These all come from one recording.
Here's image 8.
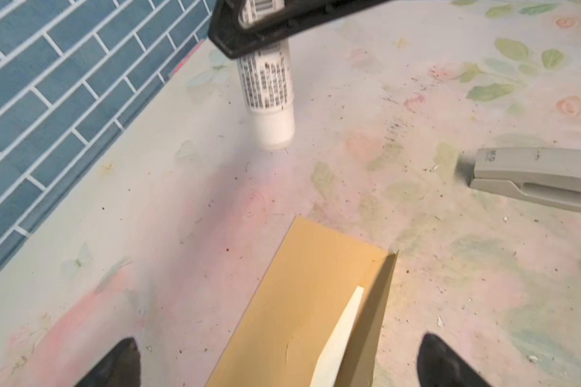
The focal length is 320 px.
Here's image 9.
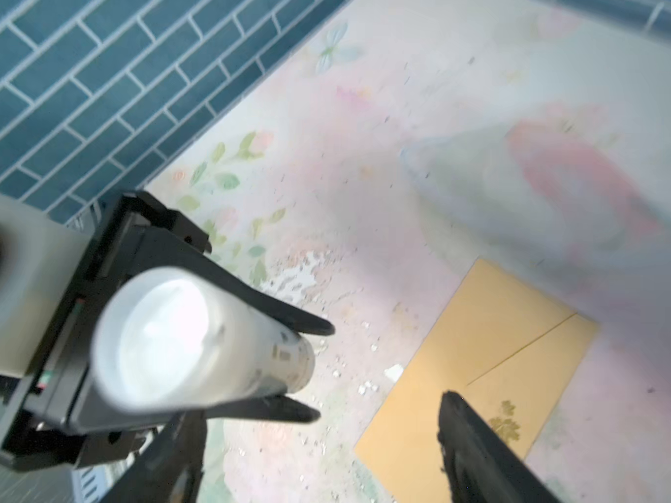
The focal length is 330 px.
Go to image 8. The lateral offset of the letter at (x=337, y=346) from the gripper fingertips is 2.2 in to the right.
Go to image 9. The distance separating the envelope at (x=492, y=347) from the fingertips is 11.1 in.
